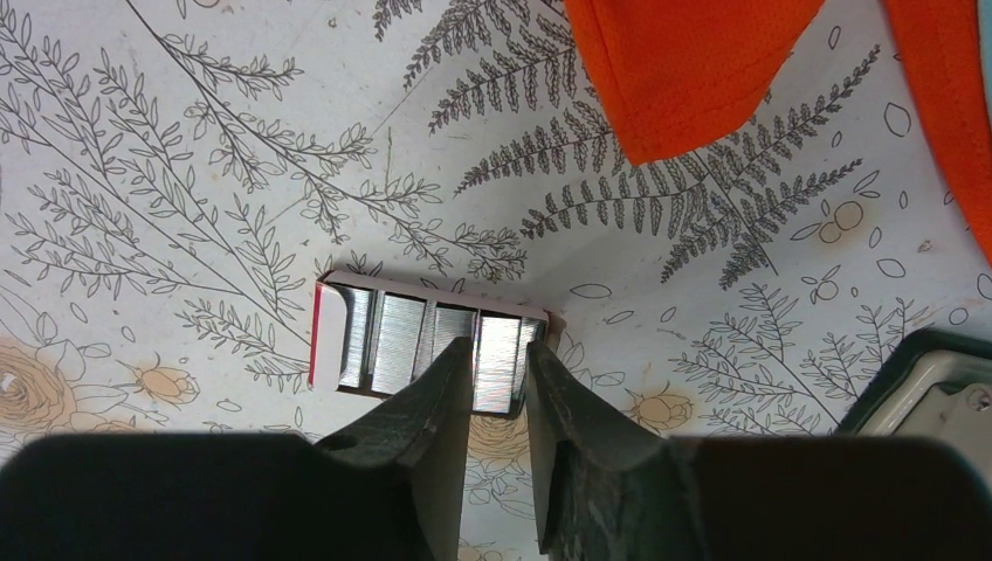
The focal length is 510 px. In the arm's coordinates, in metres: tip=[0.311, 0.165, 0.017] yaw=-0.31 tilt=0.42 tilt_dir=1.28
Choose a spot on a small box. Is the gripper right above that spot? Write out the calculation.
Small box: at (387, 321)
Where the gripper would land: (498, 339)
Gap right in the picture ≈ -0.033 m
Gap up in the picture ≈ 0.006 m
Picture right, in the arm's axes = (cos(yaw), sin(yaw)) = (cos(-0.31), sin(-0.31)) = (0.952, -0.305)
Picture up, in the arm's axes = (-sin(yaw), cos(yaw)) = (0.305, 0.952)
Move = gap right * picture right + gap up * picture up = -0.033 * (0.952, -0.305) + 0.006 * (0.305, 0.952) = (-0.030, 0.016) m
Goal = tip + move = (0.311, 0.165) + (-0.030, 0.016) = (0.281, 0.181) m
Length of the move = sqrt((-0.030)^2 + 0.016^2) = 0.034 m
Lined up (within 0.02 m)? 0.034 >= 0.02, so no
